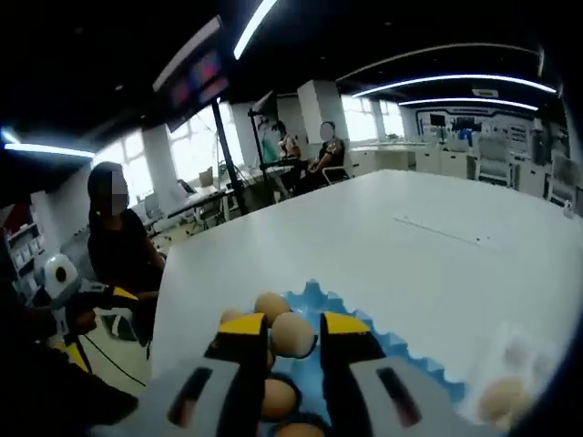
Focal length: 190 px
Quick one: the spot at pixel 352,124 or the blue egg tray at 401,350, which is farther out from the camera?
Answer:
the spot at pixel 352,124
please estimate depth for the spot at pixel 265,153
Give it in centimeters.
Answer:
about 180.6 cm
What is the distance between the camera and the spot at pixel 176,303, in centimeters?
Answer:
about 30.1 cm
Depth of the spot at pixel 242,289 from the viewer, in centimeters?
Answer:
about 32.1 cm
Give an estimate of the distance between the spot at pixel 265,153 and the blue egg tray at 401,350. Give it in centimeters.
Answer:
about 191.4 cm
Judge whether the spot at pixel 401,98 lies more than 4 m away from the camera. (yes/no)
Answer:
yes
